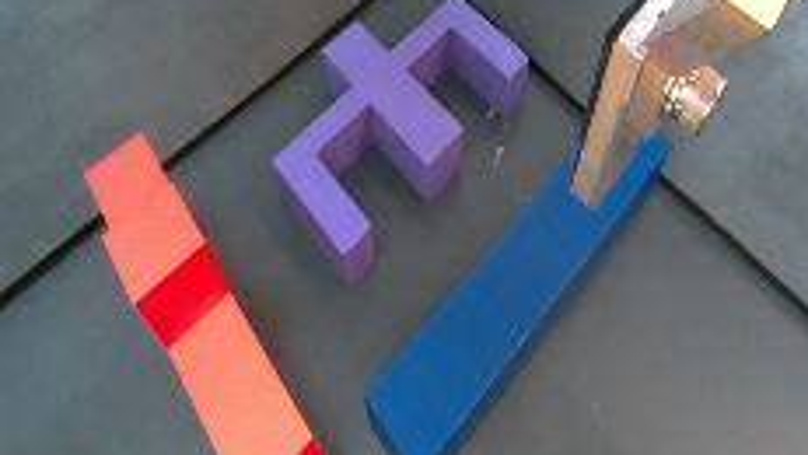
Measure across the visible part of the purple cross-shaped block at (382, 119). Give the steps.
Actual size ~ 15.4 cm
Opposite edges: (298, 211), (478, 16)
Apparent size = sqrt((478 - 298)**2 + (211 - 16)**2) = 265 px
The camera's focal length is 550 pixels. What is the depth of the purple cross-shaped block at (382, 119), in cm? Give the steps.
Distance = focal length * actual size / apparent size = 550 * 15.4 / 265 = 32.0 cm
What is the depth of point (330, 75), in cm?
36.5
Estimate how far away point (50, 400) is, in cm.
28.3
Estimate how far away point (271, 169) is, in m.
0.351
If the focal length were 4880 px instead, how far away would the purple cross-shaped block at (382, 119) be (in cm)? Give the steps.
Distance = focal length * actual size / apparent size = 4880 * 15.4 / 265 = 283.6 cm
